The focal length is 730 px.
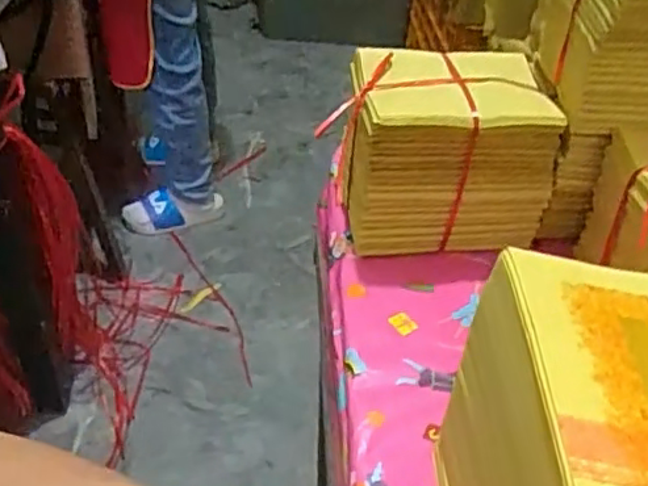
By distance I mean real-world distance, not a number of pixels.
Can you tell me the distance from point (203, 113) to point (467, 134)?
44.63 inches

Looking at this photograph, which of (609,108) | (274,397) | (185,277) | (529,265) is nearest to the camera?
(529,265)

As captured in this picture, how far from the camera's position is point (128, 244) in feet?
5.739

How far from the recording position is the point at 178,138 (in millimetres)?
1711

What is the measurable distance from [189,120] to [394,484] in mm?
1295

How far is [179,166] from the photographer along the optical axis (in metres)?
1.812

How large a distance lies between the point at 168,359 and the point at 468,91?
1.021 m

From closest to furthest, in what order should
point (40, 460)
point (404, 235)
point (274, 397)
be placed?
point (40, 460), point (404, 235), point (274, 397)

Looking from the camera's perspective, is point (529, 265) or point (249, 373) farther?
point (249, 373)

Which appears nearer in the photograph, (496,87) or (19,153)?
(496,87)

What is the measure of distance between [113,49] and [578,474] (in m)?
1.432

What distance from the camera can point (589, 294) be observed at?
1.244 feet

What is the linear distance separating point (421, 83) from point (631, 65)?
0.543ft

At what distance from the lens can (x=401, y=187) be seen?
597 millimetres

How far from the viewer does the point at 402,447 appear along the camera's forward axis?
1.634 feet

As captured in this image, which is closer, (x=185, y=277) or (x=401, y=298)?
(x=401, y=298)

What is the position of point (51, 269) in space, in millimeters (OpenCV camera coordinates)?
(-485, 48, 1341)

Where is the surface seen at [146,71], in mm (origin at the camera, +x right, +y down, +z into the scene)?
(-366, -355, 1544)

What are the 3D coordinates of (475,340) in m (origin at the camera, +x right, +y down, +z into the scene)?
(0.083, 0.054, 0.401)

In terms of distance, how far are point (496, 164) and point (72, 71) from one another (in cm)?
108.1

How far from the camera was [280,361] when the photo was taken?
154.1 cm

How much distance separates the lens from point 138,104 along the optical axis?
5.524ft

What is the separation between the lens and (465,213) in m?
0.623
